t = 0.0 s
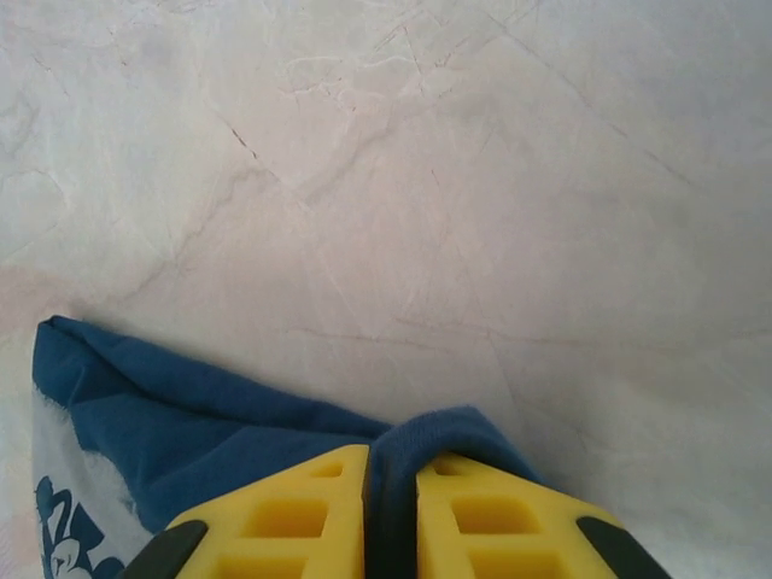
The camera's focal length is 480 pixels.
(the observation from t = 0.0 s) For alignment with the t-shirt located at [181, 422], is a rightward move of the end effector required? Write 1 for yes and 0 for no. 0
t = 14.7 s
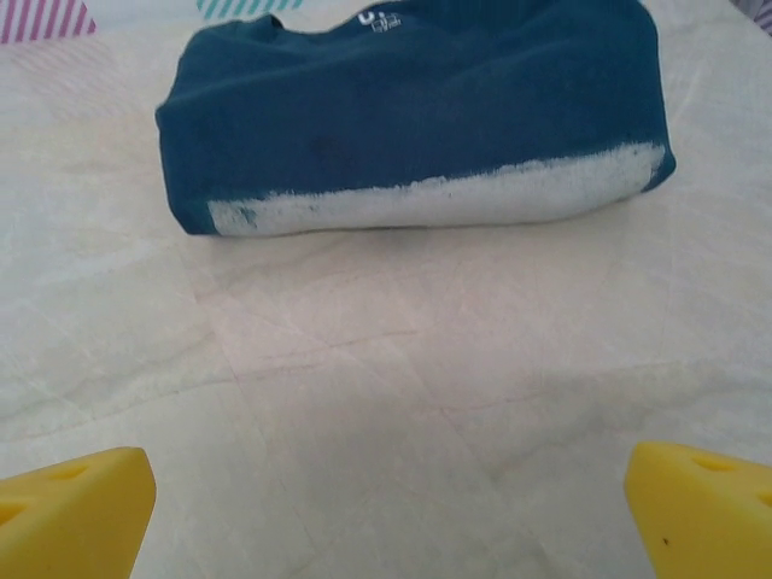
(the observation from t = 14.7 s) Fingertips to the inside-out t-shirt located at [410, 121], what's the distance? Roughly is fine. 5 inches
